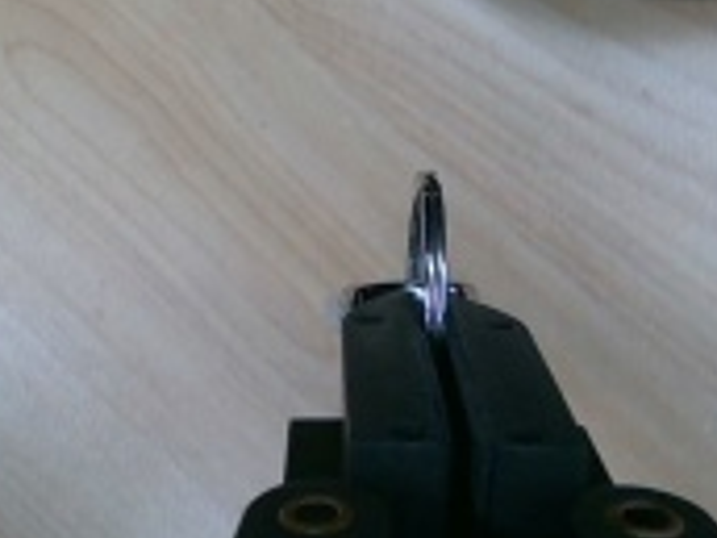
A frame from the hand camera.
<question>I'd like to know the distance between point (x=710, y=352) and point (x=114, y=181). [cm] Answer in JSON.</question>
<answer>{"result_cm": 13.9}</answer>
<question>Point (x=710, y=352) and point (x=498, y=439): which of them is farther from the lens? Answer in JSON.</question>
<answer>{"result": "point (x=710, y=352)"}</answer>
<question>Point (x=485, y=118) and point (x=393, y=502): distance (cm)? Answer in JSON.</question>
<answer>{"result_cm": 14.1}</answer>
<question>Give me the direct distance from point (x=602, y=43) to point (x=498, y=439). [cm] Answer in JSON.</question>
<answer>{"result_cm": 15.0}</answer>
<question>Which is the more distant of point (x=393, y=502) and point (x=602, y=43)? Answer in JSON.</question>
<answer>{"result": "point (x=602, y=43)"}</answer>
